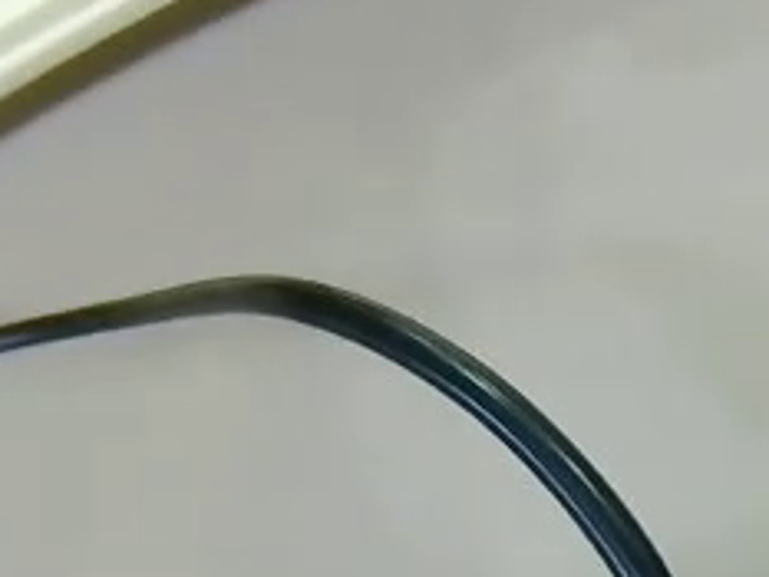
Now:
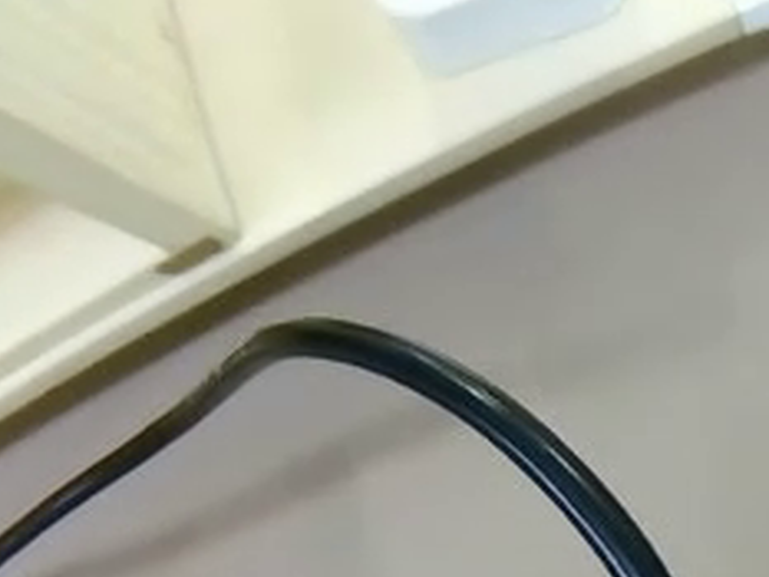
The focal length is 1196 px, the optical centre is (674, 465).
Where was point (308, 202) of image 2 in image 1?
out of view
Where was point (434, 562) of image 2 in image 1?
[503, 222]
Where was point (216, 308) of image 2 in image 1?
out of view
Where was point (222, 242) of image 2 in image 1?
out of view
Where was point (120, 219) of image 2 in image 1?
out of view
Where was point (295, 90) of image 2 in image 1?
out of view
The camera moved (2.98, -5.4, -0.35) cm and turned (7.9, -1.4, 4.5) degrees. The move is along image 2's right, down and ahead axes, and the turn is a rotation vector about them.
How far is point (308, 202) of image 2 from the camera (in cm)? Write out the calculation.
In image 1: out of view, so can't triangulate
Depth by eye ≈ 34.8 cm
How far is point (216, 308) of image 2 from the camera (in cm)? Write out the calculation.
In image 1: out of view, so can't triangulate
Depth by eye ≈ 40.4 cm
